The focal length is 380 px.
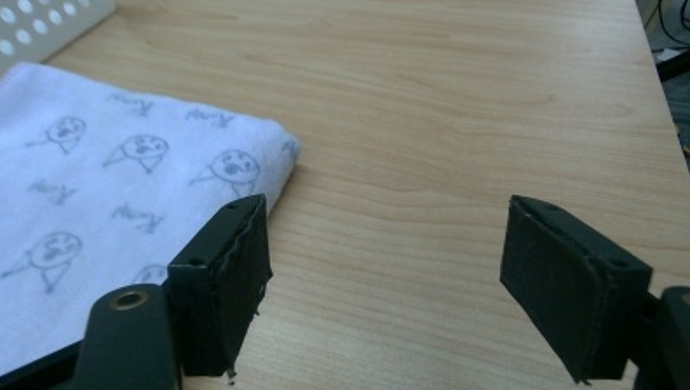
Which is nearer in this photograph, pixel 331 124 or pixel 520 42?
pixel 331 124

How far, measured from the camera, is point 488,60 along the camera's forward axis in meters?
0.258

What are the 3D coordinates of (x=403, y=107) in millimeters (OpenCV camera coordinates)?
(36, -54, 233)

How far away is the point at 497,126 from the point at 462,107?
0.025 meters

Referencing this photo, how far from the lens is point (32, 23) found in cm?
27.9

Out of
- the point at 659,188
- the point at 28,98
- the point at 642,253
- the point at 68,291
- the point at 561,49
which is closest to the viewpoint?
the point at 68,291

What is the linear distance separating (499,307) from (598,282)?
0.093 meters

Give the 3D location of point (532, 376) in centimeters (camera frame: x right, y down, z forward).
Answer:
(6.7, 6.6, 13.4)

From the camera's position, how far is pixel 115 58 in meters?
0.293

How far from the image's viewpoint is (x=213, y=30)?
1.017 feet

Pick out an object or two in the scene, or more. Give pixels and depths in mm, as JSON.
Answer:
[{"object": "towel", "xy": [96, 195], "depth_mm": 168}]

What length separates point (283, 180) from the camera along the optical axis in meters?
0.184

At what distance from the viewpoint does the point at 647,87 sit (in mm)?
229

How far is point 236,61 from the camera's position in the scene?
0.912ft

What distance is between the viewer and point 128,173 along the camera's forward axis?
17.5 centimetres

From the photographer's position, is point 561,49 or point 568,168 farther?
point 561,49

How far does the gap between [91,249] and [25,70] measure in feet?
0.447

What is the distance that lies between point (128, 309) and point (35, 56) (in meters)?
0.322
